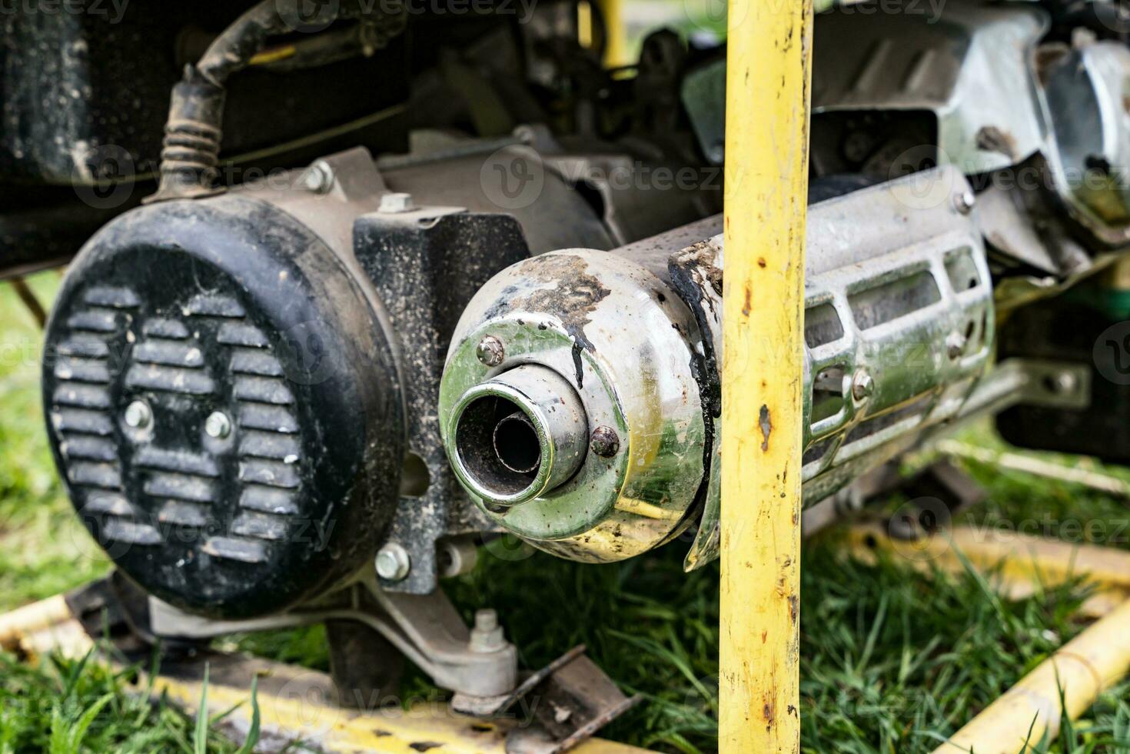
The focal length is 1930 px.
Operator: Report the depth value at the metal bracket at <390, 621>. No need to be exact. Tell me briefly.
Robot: Depth: 90 cm.
